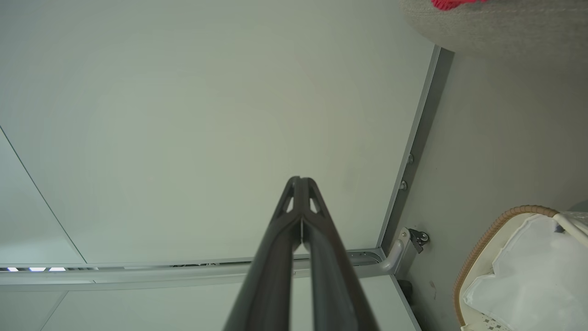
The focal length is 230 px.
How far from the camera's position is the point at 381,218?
85.7 cm

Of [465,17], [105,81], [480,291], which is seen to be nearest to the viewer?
[465,17]

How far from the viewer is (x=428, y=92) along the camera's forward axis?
0.676 metres

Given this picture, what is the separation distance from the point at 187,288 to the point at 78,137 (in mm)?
576

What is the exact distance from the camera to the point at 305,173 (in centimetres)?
72.9

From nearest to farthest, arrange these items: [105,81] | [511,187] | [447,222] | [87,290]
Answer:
[511,187] → [105,81] → [447,222] → [87,290]

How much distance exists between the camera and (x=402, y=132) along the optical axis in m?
0.687

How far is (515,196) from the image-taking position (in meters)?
0.450

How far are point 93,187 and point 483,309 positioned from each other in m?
1.031

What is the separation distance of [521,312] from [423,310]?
44.0 centimetres

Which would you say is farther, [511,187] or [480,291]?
[511,187]

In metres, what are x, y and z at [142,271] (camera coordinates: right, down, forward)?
(-0.556, 0.390, 0.803)

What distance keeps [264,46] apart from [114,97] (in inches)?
15.94

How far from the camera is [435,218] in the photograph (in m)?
0.689

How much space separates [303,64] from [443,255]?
2.229 feet

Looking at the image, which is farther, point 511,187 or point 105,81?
point 105,81

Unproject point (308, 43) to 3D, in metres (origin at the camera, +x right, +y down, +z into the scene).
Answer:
(0.036, -0.299, 0.549)

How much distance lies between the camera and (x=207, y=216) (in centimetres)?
77.3

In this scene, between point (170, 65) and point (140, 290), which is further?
point (140, 290)

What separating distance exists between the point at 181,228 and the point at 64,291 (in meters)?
0.451

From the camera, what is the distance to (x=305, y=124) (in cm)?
64.9

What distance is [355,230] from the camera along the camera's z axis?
0.878 m

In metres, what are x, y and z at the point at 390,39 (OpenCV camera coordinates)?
(0.243, -0.315, 0.558)
